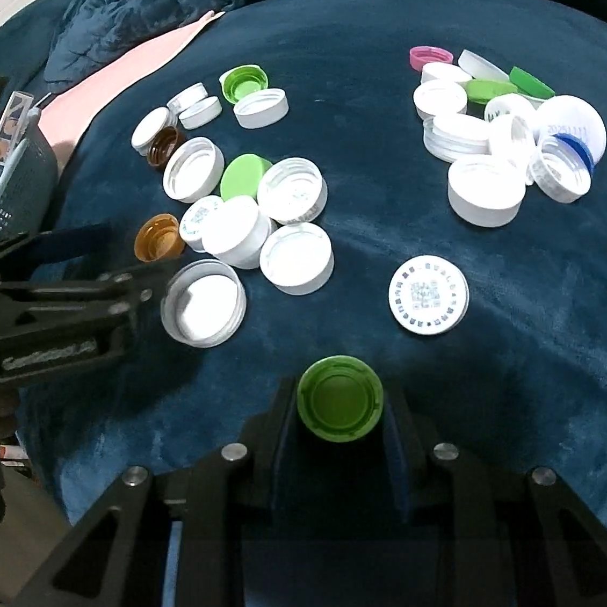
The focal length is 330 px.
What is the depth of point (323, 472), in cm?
11.8
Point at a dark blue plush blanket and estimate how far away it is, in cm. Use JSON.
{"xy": [589, 360], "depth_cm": 10.6}
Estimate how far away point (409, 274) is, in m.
0.13
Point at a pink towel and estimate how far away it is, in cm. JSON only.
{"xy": [150, 59], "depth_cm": 33.9}
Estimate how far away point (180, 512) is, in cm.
6.6
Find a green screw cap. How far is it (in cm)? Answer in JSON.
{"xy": [341, 396], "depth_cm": 11.6}
